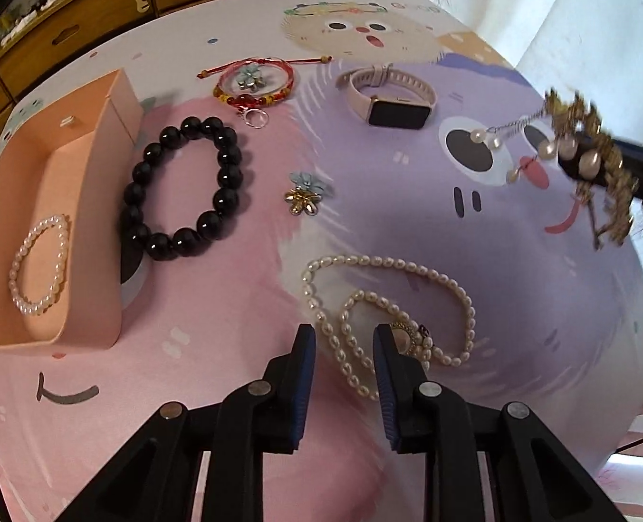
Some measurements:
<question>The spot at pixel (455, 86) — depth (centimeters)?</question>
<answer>21.2</answer>
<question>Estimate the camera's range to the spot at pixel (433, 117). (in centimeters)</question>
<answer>19.3</answer>
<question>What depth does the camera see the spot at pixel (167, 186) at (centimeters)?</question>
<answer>15.9</answer>
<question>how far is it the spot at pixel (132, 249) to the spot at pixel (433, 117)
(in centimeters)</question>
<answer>22.7</answer>
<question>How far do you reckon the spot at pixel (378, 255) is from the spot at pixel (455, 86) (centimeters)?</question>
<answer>19.1</answer>
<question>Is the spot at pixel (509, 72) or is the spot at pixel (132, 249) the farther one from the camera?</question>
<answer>spot at pixel (509, 72)</answer>
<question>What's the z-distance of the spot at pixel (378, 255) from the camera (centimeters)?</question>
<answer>15.4</answer>
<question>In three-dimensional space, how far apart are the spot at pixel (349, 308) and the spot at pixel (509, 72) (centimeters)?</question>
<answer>34.1</answer>
